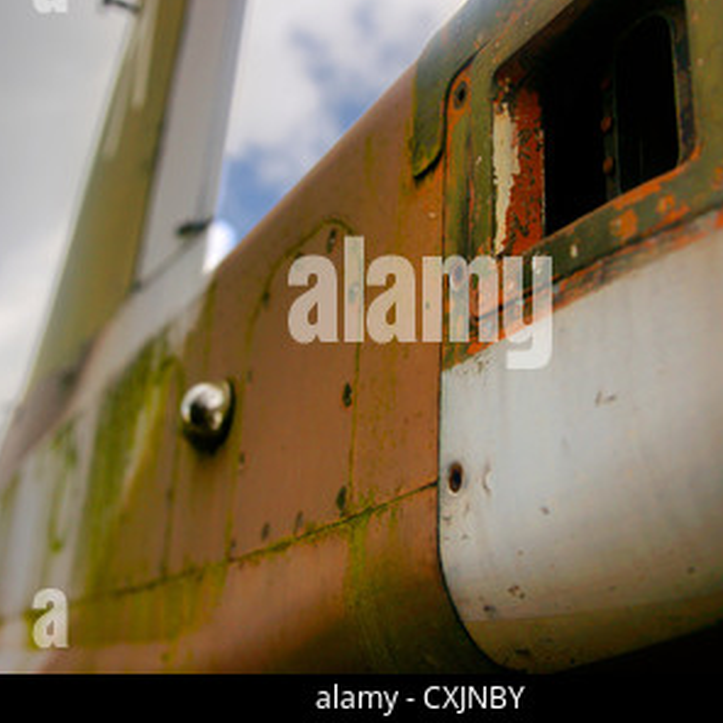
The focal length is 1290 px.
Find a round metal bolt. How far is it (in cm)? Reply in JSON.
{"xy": [206, 414], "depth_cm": 79.4}
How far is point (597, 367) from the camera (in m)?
0.539
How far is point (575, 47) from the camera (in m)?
0.620
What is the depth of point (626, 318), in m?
0.533
